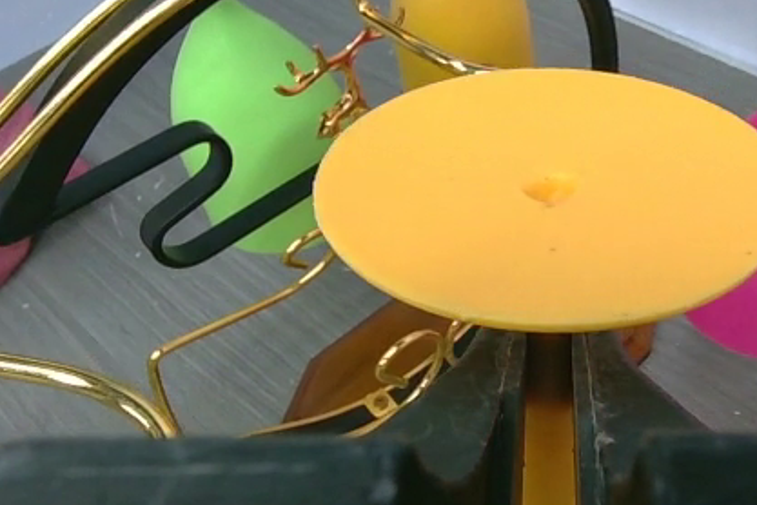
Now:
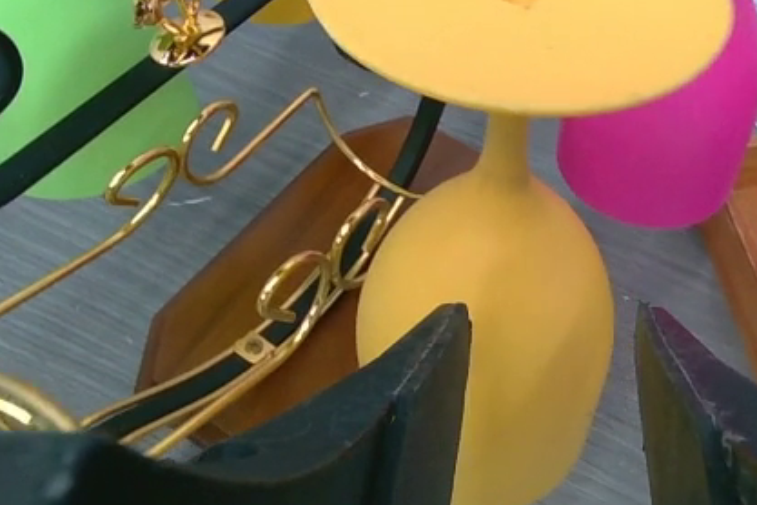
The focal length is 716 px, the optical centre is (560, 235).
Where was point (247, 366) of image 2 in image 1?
[372, 418]
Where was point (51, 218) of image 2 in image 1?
[250, 267]
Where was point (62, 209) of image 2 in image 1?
[260, 261]
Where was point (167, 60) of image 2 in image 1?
hidden
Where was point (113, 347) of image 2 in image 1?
[276, 384]
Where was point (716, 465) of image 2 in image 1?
on the gripper
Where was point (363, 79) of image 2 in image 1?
hidden
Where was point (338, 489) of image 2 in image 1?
on the gripper
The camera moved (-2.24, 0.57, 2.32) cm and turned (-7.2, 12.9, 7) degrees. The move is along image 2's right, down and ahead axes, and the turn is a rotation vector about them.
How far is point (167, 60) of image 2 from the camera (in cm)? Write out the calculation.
Match in image 1: hidden, so can't triangulate
Depth by eye ≈ 19.7 cm
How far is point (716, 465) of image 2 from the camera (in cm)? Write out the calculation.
Match in image 1: it moves with the camera, so can't triangulate
Depth by eye ≈ 7.6 cm
